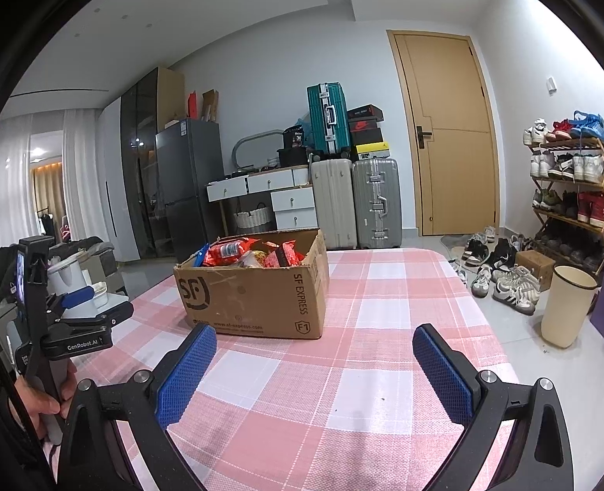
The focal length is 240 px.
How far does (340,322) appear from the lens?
0.301m

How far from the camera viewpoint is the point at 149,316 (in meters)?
0.381

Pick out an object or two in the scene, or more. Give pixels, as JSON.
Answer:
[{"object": "shoe rack", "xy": [572, 193]}, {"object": "cream bin", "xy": [566, 306]}]

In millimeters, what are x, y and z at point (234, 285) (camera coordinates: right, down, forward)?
(-79, 46, 268)

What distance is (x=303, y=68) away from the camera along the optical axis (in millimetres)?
1884

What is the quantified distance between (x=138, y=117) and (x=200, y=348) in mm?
3087

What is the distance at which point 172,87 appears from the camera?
6.564 feet

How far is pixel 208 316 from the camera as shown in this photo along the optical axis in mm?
296

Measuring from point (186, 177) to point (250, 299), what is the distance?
83.36 inches

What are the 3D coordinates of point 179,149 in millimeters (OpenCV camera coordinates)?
(-1151, -912, 1910)

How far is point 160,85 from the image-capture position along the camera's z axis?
183.7 cm

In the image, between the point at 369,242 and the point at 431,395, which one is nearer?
the point at 431,395

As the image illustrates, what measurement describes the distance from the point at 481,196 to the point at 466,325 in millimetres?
2312

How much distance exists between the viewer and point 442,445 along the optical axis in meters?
0.106

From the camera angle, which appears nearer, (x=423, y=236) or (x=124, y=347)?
(x=124, y=347)

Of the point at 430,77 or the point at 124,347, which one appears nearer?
the point at 124,347

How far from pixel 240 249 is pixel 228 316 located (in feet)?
0.299

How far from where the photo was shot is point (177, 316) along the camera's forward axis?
0.375 m
